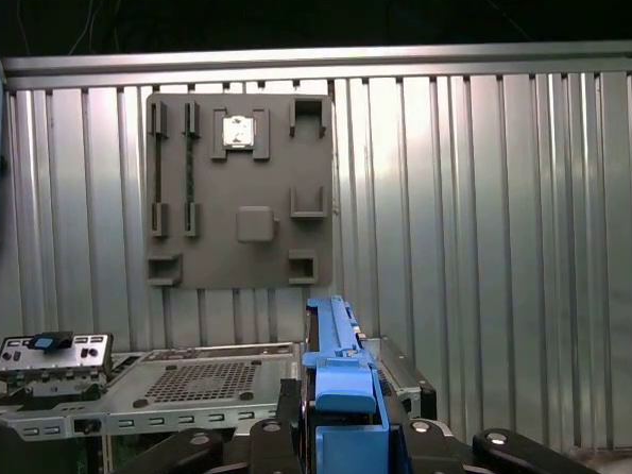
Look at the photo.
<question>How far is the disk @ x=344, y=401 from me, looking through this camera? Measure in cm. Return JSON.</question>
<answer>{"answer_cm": 11.7}</answer>
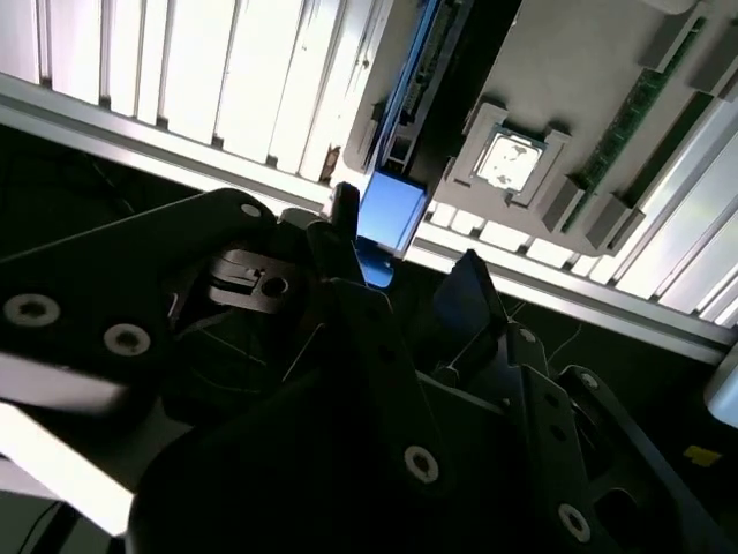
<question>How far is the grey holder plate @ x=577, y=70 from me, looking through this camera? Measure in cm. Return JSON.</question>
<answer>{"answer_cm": 27.8}</answer>
